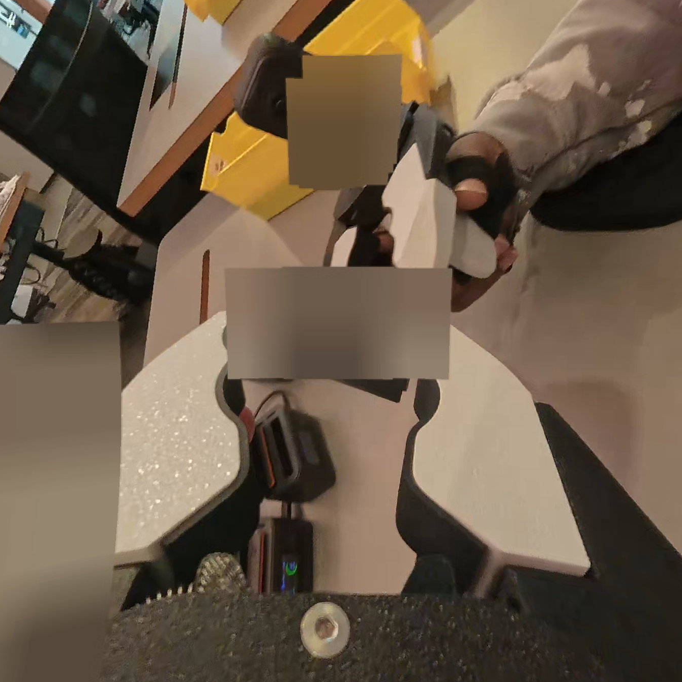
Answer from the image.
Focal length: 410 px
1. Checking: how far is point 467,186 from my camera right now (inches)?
7.6 in or so.
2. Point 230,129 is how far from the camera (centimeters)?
Close to 56.2 cm.
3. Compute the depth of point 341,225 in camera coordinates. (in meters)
The camera is 0.255 m from point 341,225.
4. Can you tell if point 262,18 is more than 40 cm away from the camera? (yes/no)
yes
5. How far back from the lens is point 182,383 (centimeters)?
9.3 cm.
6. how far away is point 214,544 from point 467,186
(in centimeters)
Around 18.3 cm.
